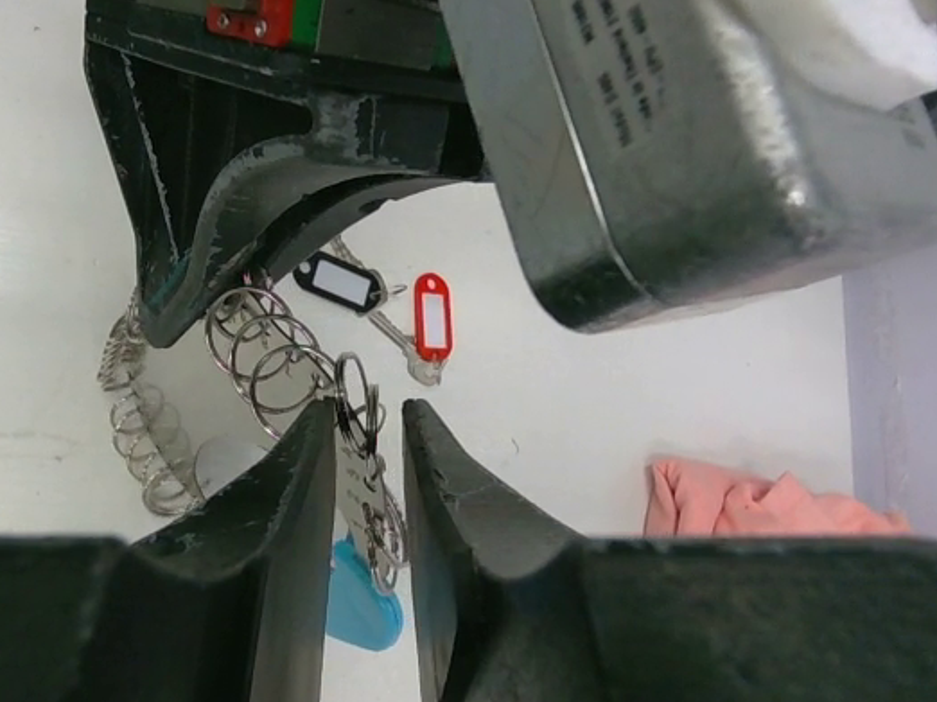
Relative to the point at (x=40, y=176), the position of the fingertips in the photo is lower.
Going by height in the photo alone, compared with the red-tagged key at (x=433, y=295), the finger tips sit lower.
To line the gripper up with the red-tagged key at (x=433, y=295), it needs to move 0.032 m to the right.
